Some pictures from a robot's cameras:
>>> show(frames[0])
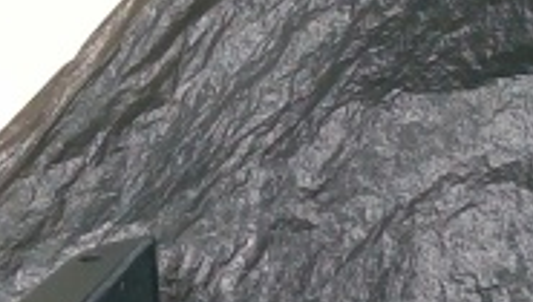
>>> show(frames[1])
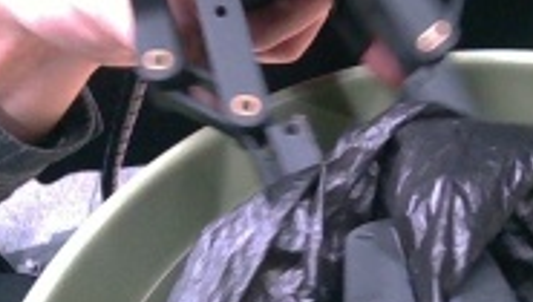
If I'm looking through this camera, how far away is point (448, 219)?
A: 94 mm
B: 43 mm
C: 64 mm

A

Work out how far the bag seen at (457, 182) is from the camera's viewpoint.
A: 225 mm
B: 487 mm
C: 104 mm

C

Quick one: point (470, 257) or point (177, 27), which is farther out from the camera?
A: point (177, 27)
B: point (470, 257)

A

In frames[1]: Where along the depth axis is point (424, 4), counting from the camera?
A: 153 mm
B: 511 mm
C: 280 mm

A

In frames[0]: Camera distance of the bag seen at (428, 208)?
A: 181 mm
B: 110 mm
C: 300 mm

B

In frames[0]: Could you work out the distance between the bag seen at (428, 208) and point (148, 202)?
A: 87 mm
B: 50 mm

B

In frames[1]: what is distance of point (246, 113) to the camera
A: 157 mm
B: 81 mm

A

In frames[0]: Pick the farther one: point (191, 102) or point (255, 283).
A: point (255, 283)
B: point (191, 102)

B

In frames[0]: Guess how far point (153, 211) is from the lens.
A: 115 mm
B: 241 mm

A

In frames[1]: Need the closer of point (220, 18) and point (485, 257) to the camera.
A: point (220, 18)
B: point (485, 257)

B

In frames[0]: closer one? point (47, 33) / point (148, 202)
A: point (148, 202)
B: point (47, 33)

A

